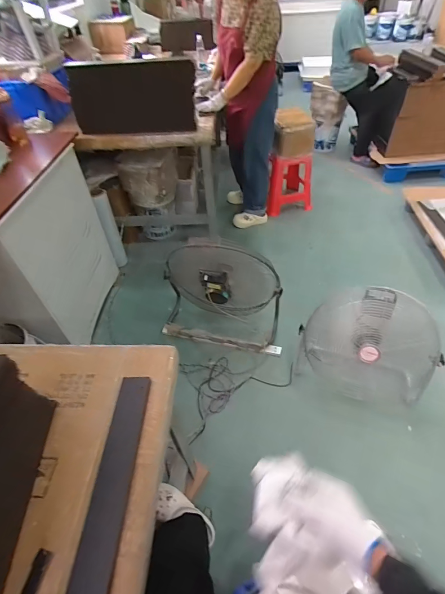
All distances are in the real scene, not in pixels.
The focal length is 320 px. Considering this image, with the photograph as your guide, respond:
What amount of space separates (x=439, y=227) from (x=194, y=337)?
5.359 feet

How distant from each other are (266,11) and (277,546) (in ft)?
5.849

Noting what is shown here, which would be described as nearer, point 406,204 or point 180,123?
point 180,123

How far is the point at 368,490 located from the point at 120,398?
1.128 m

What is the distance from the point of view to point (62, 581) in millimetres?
457

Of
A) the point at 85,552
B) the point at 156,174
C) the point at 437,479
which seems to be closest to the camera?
the point at 85,552

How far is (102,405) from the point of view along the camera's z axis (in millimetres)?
633

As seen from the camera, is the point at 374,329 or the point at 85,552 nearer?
the point at 85,552

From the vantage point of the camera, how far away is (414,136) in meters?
2.252

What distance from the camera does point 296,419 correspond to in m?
1.382

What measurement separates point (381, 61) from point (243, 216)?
1456 mm

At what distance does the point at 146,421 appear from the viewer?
60.8cm

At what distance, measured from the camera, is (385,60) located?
2.190 metres

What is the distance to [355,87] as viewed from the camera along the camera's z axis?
2277mm

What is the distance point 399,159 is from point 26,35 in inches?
92.92

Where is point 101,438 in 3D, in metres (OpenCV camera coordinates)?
(-0.224, 0.260, 0.590)

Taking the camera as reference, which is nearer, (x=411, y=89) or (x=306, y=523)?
(x=306, y=523)

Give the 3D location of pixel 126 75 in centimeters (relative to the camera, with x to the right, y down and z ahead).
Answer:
(-38.0, -87.8, 126.6)

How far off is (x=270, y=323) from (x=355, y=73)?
1.898 meters

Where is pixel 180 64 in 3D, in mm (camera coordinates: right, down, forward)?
(-166, -917, 1261)

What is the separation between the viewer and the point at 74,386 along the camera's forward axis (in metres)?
0.656

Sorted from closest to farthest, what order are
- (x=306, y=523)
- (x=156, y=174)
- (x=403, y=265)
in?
(x=306, y=523) → (x=156, y=174) → (x=403, y=265)

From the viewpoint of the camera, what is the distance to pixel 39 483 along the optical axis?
53.7 cm
